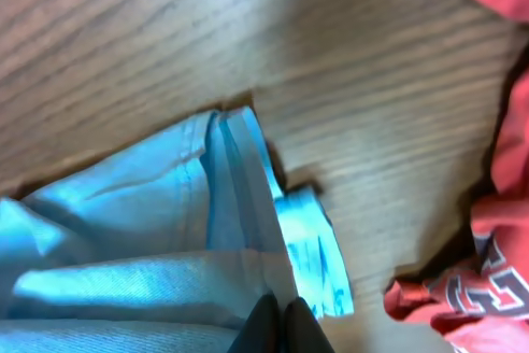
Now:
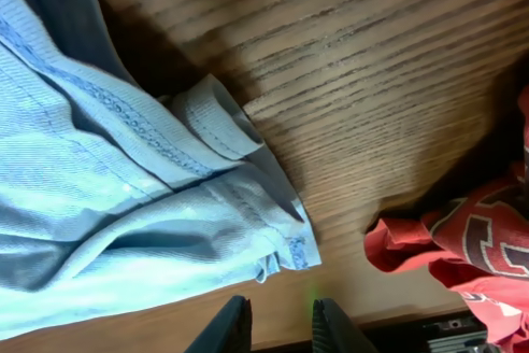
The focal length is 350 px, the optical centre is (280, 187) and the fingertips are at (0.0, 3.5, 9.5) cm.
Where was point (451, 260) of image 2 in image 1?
[445, 316]
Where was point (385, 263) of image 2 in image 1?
[398, 314]
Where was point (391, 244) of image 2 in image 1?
[403, 301]
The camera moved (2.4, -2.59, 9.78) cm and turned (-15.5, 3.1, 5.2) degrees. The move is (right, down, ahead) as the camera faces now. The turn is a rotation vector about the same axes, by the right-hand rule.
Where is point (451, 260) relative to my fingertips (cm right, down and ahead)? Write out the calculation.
In image 1: (445, 316)
Lens distortion: small
Corrected for the turn = (445, 316) rotated by (15.5, -3.1, -5.2) degrees = (420, 201)
Parallax in y = 201 - 260 = -59 px
Pixels from centre = 201 - 187 = 14 px
Depth = (focal length · move down - pixels from centre · move ahead) / parallax = (350 · (-2.59) - 14 · 9.78) / (-59) = (-906.5 - 136.92) / (-59) = -1043.42 / (-59) = 17.7 cm
Right of the camera = (x - centre x) · depth / focal length = (451 - 280) · 17.7 / 350 = 8.6 cm
Down from the camera = (y - centre y) · depth / focal length = (260 - 187) · 17.7 / 350 = 3.7 cm
Offset = (right, down, depth) - fingertips = (8.6, 3.7, 17.7) - (0.0, 3.5, 9.5) = (8.6, 0.2, 8.2) cm
Between the fingers? no
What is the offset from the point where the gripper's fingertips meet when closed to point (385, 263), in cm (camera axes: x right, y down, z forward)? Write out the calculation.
In image 1: (398, 314)
Lens distortion: small
Corrected for the turn = (398, 314) rotated by (15.5, -3.1, -5.2) degrees = (378, 204)
Parallax in y = 204 - 263 = -59 px
Pixels from centre = 204 - 187 = 17 px
Depth = (focal length · move down - pixels from centre · move ahead) / parallax = (350 · (-2.59) - 17 · 9.78) / (-59) = (-906.5 - 166.26) / (-59) = -1072.76 / (-59) = 18.2 cm
Right of the camera = (x - centre x) · depth / focal length = (385 - 280) · 18.2 / 350 = 5.5 cm
Down from the camera = (y - centre y) · depth / focal length = (263 - 187) · 18.2 / 350 = 4.0 cm
Offset = (right, down, depth) - fingertips = (5.5, 4.0, 18.2) - (0.0, 3.5, 9.5) = (5.5, 0.5, 8.7) cm
Between the fingers? no
